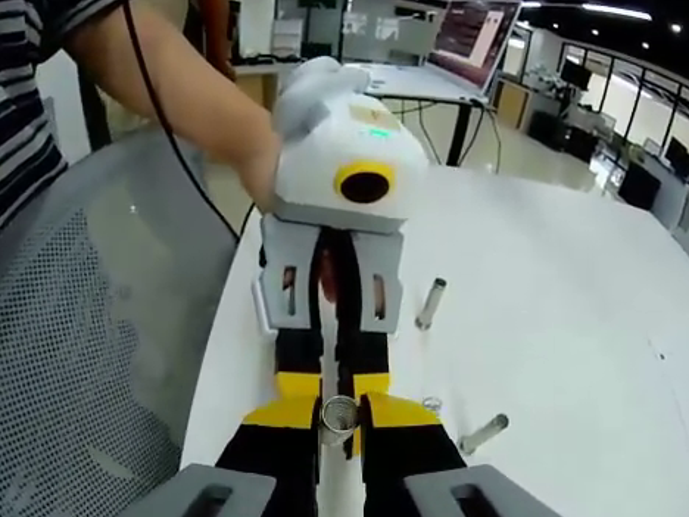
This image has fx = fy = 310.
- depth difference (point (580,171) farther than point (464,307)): 3.08 meters
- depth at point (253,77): 1.81 meters
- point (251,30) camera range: 4.19 meters
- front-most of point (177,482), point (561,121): point (177,482)
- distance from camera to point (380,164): 0.13 meters
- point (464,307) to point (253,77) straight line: 2.11 meters
